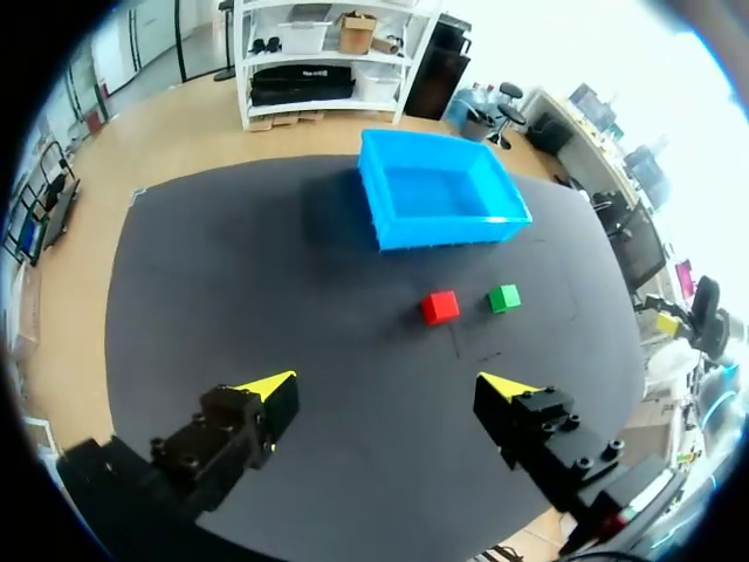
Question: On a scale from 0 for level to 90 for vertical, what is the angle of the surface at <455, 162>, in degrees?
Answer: 85

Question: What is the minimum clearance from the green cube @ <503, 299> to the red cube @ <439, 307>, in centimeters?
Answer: 7

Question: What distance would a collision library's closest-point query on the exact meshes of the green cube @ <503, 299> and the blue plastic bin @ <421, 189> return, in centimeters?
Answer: 7

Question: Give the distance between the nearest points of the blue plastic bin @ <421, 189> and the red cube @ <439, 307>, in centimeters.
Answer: 6

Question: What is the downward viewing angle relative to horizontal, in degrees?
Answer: 65

